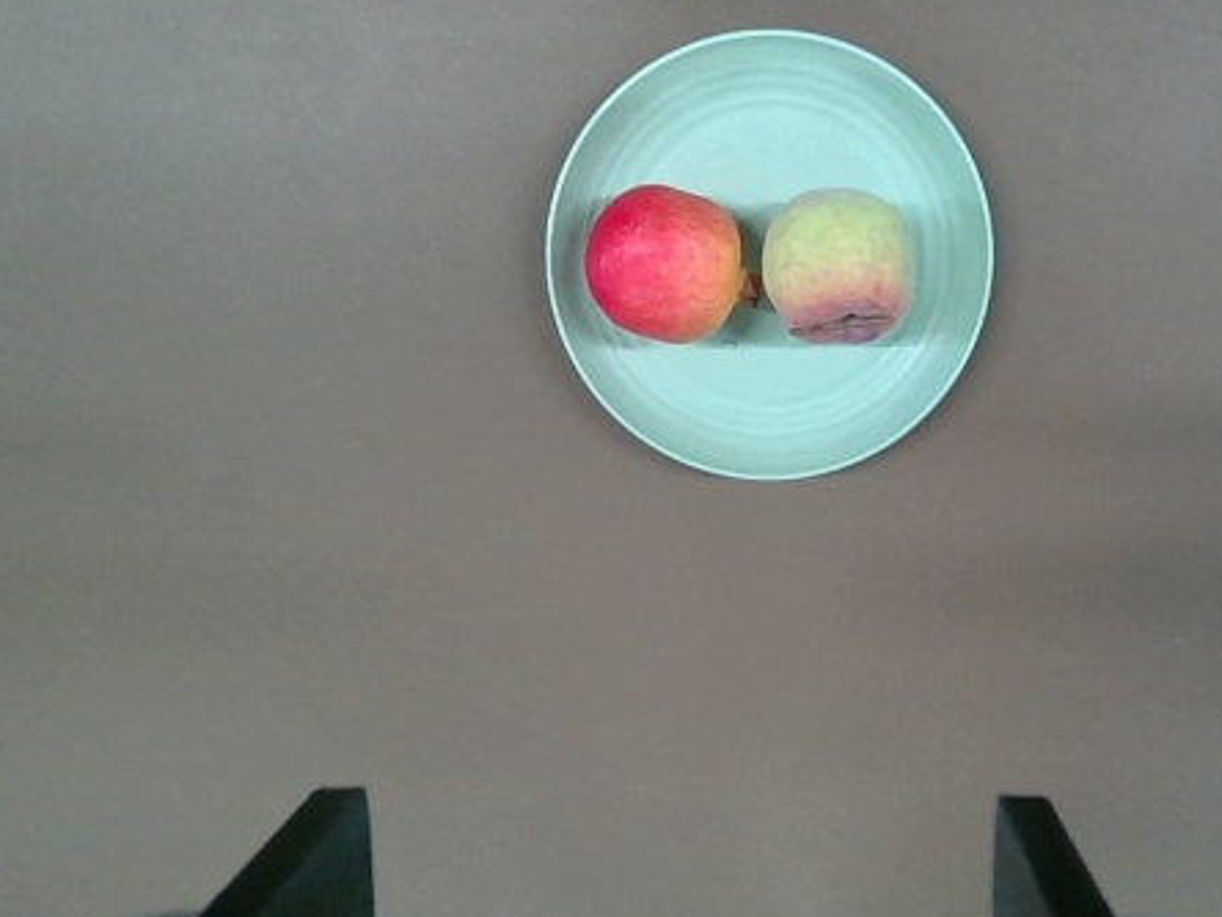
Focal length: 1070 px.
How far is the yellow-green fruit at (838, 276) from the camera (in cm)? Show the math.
Physical size ≈ 7.3 cm
Edges: (838, 188), (838, 342)
Apparent size = 342 − 188 = 154 px
Depth = focal length × physical size / apparent size = 1070 × 7.3 / 154 = 50.7 cm
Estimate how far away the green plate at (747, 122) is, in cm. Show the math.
Physical size ≈ 22.5 cm
Edges: (770, 31), (770, 477)
Apparent size = 477 − 31 = 446 px
Depth = focal length × physical size / apparent size = 1070 × 22.5 / 446 = 54.0 cm
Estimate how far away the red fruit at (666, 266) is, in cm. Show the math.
Physical size ≈ 7.5 cm
Edges: (639, 188), (692, 339)
Apparent size = √((692 − 639)² + (339 − 188)²) = 160 px
Depth = focal length × physical size / apparent size = 1070 × 7.5 / 160 = 50.2 cm
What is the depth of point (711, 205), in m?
0.512
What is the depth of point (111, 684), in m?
0.619
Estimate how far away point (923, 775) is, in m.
0.618
